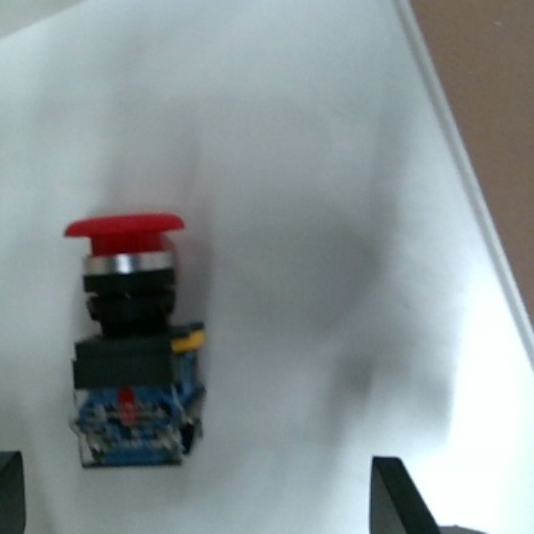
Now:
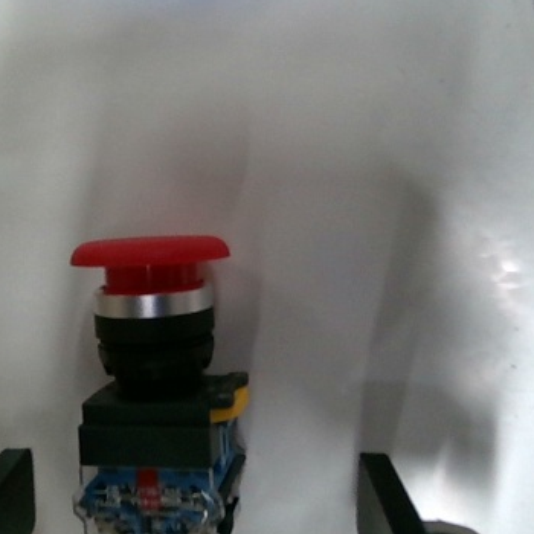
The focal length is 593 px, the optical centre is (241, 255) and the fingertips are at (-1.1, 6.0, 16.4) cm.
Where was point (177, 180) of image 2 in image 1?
[147, 180]
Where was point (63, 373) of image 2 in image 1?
[60, 338]
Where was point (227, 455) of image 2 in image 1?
[188, 384]
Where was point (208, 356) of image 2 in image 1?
[171, 305]
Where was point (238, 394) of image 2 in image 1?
[194, 332]
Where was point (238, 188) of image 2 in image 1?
[193, 180]
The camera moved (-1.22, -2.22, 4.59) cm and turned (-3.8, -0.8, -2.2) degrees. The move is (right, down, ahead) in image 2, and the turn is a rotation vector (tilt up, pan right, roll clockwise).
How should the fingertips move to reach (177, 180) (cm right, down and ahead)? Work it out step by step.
Same point in image 1: (147, 180)
Lens distortion: small
With the camera's turn undone = (147, 180) rotated by (3.8, 0.8, 2.2) degrees = (158, 136)
Disparity in y = 136 - 180 = -44 px
Pixels from centre = 136 - 255 = -119 px
Depth = (focal length * move down - pixels from centre * move ahead) / disparity = (593 * (-2.22) - (-119) * 4.59) / (-44) = (-1316.46 - (-546.21)) / (-44) = -770.25 / (-44) = 17.5 cm
Right of the camera = (x - centre x) * depth / focal length = (177 - 241) * 17.5 / 593 = -1.9 cm
Down from the camera = (y - centre y) * depth / focal length = (180 - 255) * 17.5 / 593 = -2.2 cm
From the fingertips = (right, down, depth) - fingertips = (-1.9, -2.2, 17.5) - (-1.1, 6.0, 16.4) = (-0.8, -8.2, 1.1) cm
Is that point where the fingertips would close? no
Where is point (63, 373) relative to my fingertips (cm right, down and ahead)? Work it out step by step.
Same point in image 1: (60, 338)
Lens distortion: small
With the camera's turn undone = (60, 338) rotated by (3.8, 0.8, 2.2) degrees = (68, 291)
Disparity in y = 291 - 373 = -82 px
Pixels from centre = 291 - 255 = 36 px
Depth = (focal length * move down - pixels from centre * move ahead) / disparity = (593 * (-2.22) - 36 * 4.59) / (-82) = (-1316.46 - 165.24) / (-82) = -1481.7 / (-82) = 18.1 cm
Right of the camera = (x - centre x) * depth / focal length = (63 - 241) * 18.1 / 593 = -5.4 cm
Down from the camera = (y - centre y) * depth / focal length = (373 - 255) * 18.1 / 593 = 3.6 cm
From the fingertips = (right, down, depth) - fingertips = (-5.4, 3.6, 18.1) - (-1.1, 6.0, 16.4) = (-4.3, -2.4, 1.7) cm
Is that point where the fingertips would close? no
